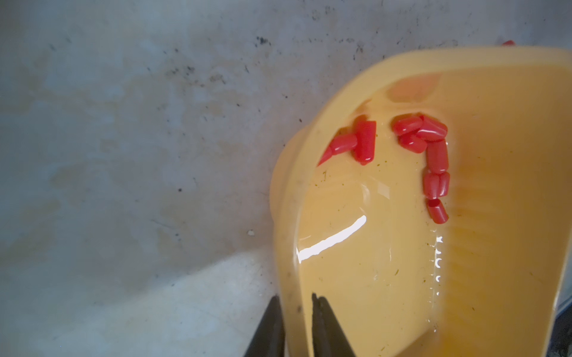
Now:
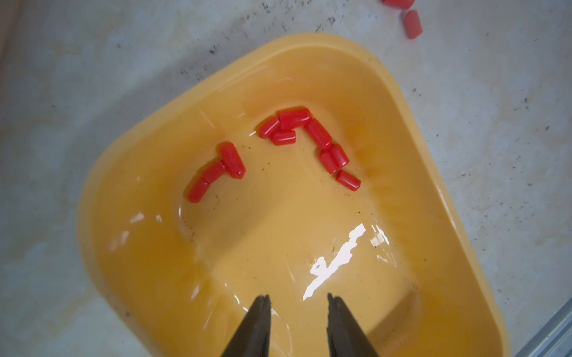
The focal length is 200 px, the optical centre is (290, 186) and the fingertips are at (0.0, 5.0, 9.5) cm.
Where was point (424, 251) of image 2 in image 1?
[478, 300]
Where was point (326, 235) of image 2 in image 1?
[394, 257]
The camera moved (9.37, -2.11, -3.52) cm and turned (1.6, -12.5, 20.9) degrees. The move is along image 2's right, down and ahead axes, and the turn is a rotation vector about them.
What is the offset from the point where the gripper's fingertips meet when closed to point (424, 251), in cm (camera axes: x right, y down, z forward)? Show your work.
In image 1: (478, 300)
Lens distortion: small
Corrected for the turn = (478, 300) rotated by (-1.6, 12.5, -20.9) degrees = (632, 236)
Disparity in x = 632 − 424 = 208 px
Pixels from centre = 632 − 290 = 342 px
Depth = (focal length × move right − pixels from centre × move ahead) / disparity = (200 × 9.37 − 342 × (-3.52)) / 208 = (1874 − (-1203.84)) / 208 = 3077.84 / 208 = 14.8 cm
Right of the camera ≈ 9.9 cm
Down from the camera ≈ 4.5 cm
From the fingertips = (right, down, depth) − fingertips = (9.9, 4.5, 14.8) − (0.0, 5.0, 9.5) = (9.9, -0.5, 5.3) cm
Would the fingertips close on that exact spot? no
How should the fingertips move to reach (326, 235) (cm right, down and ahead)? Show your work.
In image 1: (394, 257)
Lens distortion: small
Corrected for the turn = (394, 257) rotated by (-1.6, 12.5, -20.9) degrees = (483, 218)
Disparity in x = 483 − 326 = 157 px
Pixels from centre = 483 − 290 = 193 px
Depth = (focal length × move right − pixels from centre × move ahead) / disparity = (200 × 9.37 − 193 × (-3.52)) / 157 = (1874 − (-679.36)) / 157 = 2553.36 / 157 = 16.3 cm
Right of the camera ≈ 2.9 cm
Down from the camera ≈ 3.8 cm
From the fingertips = (right, down, depth) − fingertips = (2.9, 3.8, 16.3) − (0.0, 5.0, 9.5) = (2.9, -1.2, 6.8) cm
Would the fingertips close on that exact spot? no
